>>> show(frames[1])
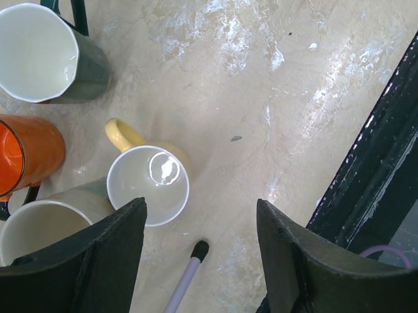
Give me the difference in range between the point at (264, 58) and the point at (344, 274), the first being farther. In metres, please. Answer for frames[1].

~0.298 m

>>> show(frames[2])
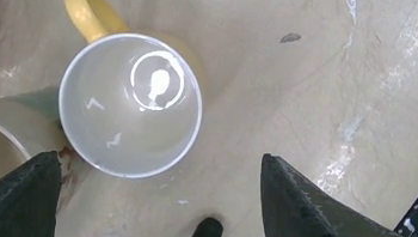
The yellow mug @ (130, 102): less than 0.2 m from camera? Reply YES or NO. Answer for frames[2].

NO

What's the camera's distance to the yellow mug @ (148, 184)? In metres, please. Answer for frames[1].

~0.373 m

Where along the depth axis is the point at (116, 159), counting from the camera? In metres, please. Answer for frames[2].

~0.302 m

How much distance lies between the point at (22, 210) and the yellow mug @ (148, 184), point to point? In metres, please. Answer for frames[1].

~0.155 m

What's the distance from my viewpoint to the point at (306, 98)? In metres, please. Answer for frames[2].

~0.375 m

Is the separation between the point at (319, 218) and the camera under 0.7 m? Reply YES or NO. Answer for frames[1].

YES

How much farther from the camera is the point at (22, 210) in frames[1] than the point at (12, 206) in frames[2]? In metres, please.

0.135 m

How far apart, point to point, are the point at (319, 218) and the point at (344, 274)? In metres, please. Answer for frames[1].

~0.351 m

